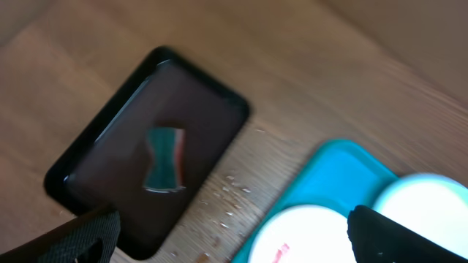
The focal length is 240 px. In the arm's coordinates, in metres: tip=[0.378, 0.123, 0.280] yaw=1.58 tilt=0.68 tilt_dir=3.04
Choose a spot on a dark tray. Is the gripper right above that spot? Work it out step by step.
Dark tray: pixel (170, 96)
Spot straight below the gripper: (216, 193)
Offset right in the image ≈ -0.083 m
Offset up in the image ≈ 0.156 m
Image right, in the arm's axes = (cos(yaw), sin(yaw)) = (cos(1.58), sin(1.58)) = (-0.009, 1.000)
Image up, in the arm's axes = (-sin(yaw), cos(yaw)) = (-1.000, -0.009)
Move = offset right · image right + offset up · image up = -0.083 · (-0.009, 1.000) + 0.156 · (-1.000, -0.009) = (-0.155, -0.084) m
Goal = tip + move = (0.378, 0.123) + (-0.155, -0.084) = (0.223, 0.039) m
Length of the move = √((-0.155)² + (-0.084)²) = 0.176 m
Lined up (within 0.02 m)? 0.176 ≥ 0.02, so no
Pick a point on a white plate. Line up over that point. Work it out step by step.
White plate: pixel (303, 236)
Spot straight below the gripper: (216, 193)
Offset right in the image ≈ 0.134 m
Offset up in the image ≈ -0.063 m
Image right, in the arm's axes = (cos(yaw), sin(yaw)) = (cos(1.58), sin(1.58)) = (-0.009, 1.000)
Image up, in the arm's axes = (-sin(yaw), cos(yaw)) = (-1.000, -0.009)
Move = offset right · image right + offset up · image up = 0.134 · (-0.009, 1.000) + (-0.063) · (-1.000, -0.009) = (0.062, 0.135) m
Goal = tip + move = (0.378, 0.123) + (0.062, 0.135) = (0.440, 0.258) m
Length of the move = √(0.062² + 0.135²) = 0.149 m
Lined up before the move (within 0.02 m)? 0.149 ≥ 0.02, so no
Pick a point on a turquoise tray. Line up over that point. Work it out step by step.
Turquoise tray: pixel (344, 178)
Spot straight below the gripper: (216, 193)
Offset right in the image ≈ 0.208 m
Offset up in the image ≈ 0.026 m
Image right, in the arm's axes = (cos(yaw), sin(yaw)) = (cos(1.58), sin(1.58)) = (-0.009, 1.000)
Image up, in the arm's axes = (-sin(yaw), cos(yaw)) = (-1.000, -0.009)
Move = offset right · image right + offset up · image up = 0.208 · (-0.009, 1.000) + 0.026 · (-1.000, -0.009) = (-0.028, 0.208) m
Goal = tip + move = (0.378, 0.123) + (-0.028, 0.208) = (0.350, 0.331) m
Length of the move = √((-0.028)² + 0.208²) = 0.210 m
Lined up before the move (within 0.02 m)? 0.210 ≥ 0.02, so no
